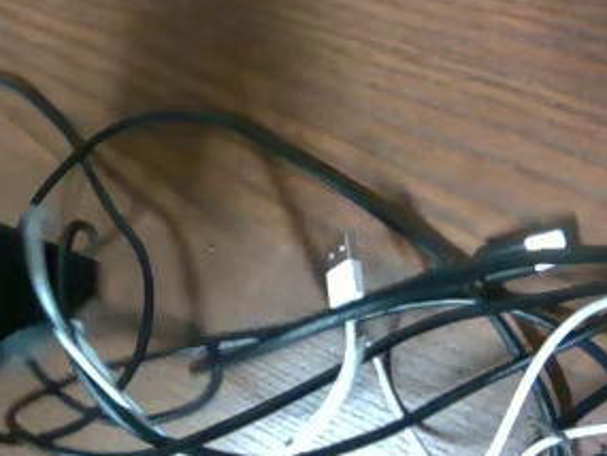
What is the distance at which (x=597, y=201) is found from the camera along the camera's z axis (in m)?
0.260

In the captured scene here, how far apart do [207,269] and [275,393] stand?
6.3cm

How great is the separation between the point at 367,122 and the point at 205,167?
0.248 feet

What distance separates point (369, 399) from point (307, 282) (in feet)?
0.179

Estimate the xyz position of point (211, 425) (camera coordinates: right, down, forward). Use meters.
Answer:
(-0.042, 0.090, 0.306)

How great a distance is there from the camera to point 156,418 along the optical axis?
12.44 inches

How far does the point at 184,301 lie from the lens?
1.032ft

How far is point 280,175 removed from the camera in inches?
11.88

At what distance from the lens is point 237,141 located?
31.0 cm

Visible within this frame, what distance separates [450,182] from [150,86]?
0.147 metres

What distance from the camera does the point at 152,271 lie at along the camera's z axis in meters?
0.321

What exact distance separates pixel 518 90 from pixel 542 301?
7.9cm

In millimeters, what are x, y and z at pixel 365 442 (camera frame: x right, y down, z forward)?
(25, 88, 282)

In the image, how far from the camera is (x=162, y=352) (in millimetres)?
317

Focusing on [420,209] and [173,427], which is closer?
[420,209]

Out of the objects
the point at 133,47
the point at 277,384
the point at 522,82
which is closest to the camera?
the point at 522,82

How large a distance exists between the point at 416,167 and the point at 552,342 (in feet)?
0.273

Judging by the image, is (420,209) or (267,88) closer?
(420,209)

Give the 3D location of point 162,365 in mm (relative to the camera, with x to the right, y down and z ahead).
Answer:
(-66, 65, 317)

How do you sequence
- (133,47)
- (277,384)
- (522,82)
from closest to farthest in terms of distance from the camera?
(522,82) < (277,384) < (133,47)

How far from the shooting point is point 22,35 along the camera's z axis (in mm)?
357

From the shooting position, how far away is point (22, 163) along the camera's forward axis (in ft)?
1.156
